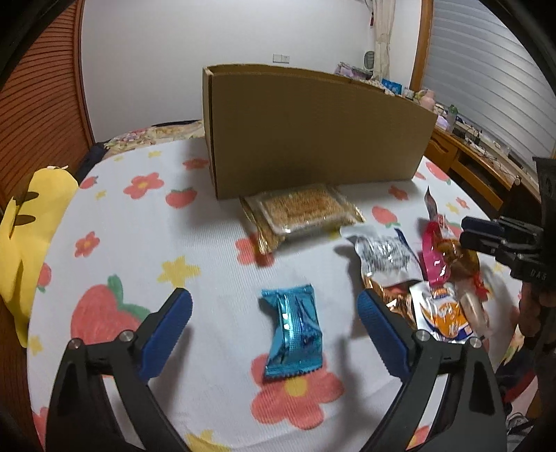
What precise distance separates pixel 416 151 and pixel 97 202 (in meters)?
0.435

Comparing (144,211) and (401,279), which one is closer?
(401,279)

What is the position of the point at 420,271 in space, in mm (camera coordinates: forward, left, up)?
(155, -128, -36)

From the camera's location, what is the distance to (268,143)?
177mm

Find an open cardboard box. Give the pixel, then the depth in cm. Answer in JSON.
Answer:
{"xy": [312, 128], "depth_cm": 17.8}

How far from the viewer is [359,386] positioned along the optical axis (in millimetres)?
99

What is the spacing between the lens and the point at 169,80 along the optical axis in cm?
133.8

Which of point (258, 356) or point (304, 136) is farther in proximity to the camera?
point (304, 136)

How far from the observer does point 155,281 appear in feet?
0.454

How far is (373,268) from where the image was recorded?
0.485ft

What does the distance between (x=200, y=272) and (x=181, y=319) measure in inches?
2.24

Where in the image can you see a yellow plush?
(24, 243)

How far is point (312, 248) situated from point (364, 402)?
0.415 feet

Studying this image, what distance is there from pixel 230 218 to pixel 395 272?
150 millimetres

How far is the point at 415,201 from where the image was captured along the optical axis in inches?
9.79

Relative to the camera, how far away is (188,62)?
1.288m

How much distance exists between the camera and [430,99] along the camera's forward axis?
3.517ft

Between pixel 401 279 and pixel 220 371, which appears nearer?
pixel 220 371

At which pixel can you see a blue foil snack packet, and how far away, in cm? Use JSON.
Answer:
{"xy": [294, 333], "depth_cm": 10.7}

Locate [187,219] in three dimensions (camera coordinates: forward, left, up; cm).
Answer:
(18.6, 8.1, 1.1)
